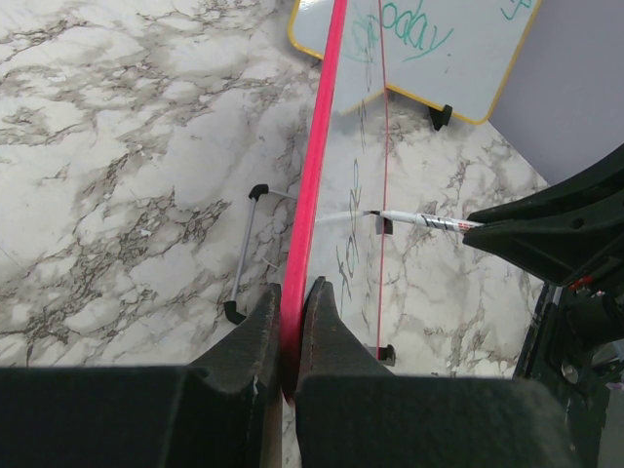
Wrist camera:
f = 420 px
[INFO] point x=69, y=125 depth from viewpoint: 38.6 cm
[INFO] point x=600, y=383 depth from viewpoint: 56.9 cm
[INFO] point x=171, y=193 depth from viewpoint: 40.3 cm
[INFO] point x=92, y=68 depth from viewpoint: 42.5 cm
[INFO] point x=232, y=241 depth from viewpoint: 41.0 cm
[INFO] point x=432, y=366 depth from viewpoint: 45.9 cm
